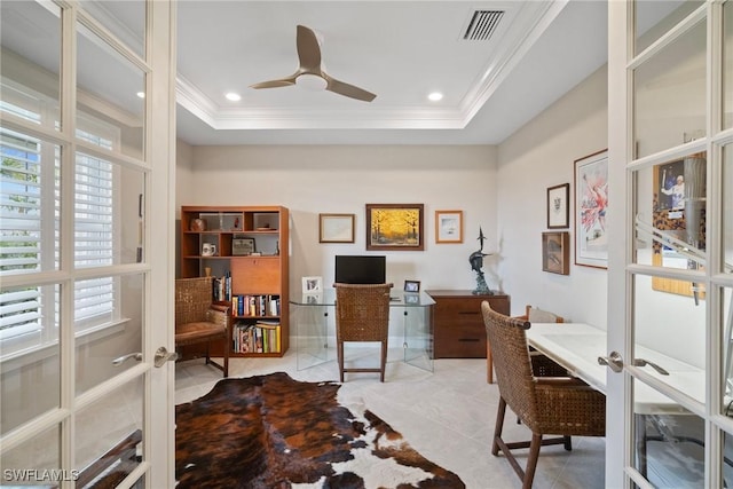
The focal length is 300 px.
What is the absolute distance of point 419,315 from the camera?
3551 mm

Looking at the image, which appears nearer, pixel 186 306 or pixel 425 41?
pixel 425 41

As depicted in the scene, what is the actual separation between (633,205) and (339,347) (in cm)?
248

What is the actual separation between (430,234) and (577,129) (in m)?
1.87

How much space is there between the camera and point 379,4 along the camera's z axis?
1.78 meters

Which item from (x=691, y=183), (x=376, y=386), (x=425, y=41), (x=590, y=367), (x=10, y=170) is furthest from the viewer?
(x=376, y=386)

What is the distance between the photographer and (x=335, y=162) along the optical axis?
12.5ft

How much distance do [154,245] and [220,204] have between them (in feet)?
10.3

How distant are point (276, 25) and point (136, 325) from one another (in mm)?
1975

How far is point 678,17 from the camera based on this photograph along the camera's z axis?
84cm

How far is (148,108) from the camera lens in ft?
3.12

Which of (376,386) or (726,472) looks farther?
(376,386)

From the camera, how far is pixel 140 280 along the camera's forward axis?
0.94 metres

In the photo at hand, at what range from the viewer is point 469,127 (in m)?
3.20

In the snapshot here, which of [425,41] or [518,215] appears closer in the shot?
[425,41]

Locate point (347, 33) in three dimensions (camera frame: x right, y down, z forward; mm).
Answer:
(-127, -1419, 2016)

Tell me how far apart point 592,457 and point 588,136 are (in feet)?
7.04

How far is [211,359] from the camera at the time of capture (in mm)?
3391

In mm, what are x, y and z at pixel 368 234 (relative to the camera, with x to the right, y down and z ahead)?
(22, -131, 3799)

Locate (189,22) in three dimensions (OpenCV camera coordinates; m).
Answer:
(-1.13, -1.42, 1.91)

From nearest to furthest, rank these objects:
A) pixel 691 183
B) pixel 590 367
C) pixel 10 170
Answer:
pixel 10 170 → pixel 691 183 → pixel 590 367

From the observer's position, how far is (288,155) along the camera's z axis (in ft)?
12.5

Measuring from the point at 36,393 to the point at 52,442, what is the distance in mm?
119
